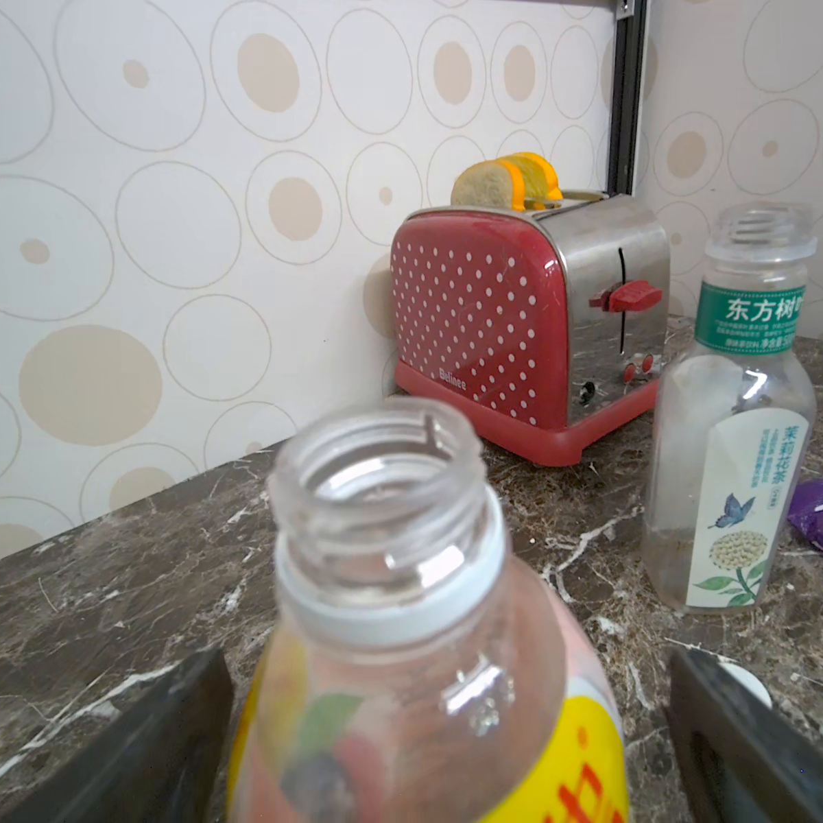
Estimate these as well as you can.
If a zoomed-in crop is centered on the yellow-red label at column 571, row 790 and I want it on the bottle at column 736, row 398 instead, which way do I slide the crop, left or right?
=> right
Quick one, camera's view: which side of the bottle at column 736, row 398 is farther from the gripper, right or left?
=> right
Suppose the image is cut down the middle and the two halves trade places. Would the green label at column 745, row 321 then sit in the left-hand half?
=> yes
Sweeping sideways from the photo's centre, which direction gets you to the green label at column 745, row 321 before you hit the edge, right or left?
=> right
